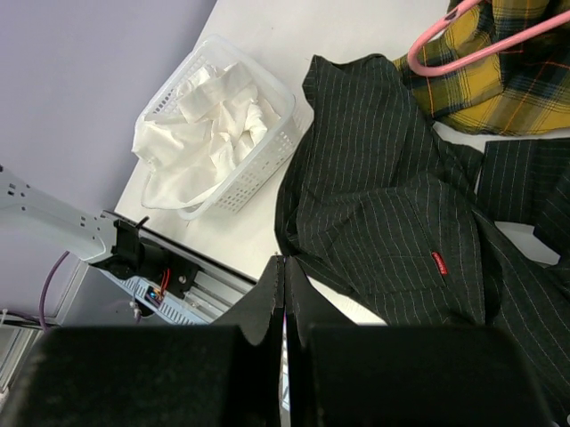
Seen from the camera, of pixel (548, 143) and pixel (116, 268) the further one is pixel (116, 268).
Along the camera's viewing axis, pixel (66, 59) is 0.746 m out.
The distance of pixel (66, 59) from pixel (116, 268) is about 0.496 m.
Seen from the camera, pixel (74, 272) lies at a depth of 0.863 m.
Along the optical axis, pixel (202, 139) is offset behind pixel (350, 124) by 0.100 m.
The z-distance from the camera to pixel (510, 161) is 0.428 m.
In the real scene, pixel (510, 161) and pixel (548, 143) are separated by 0.043 m, point to point.
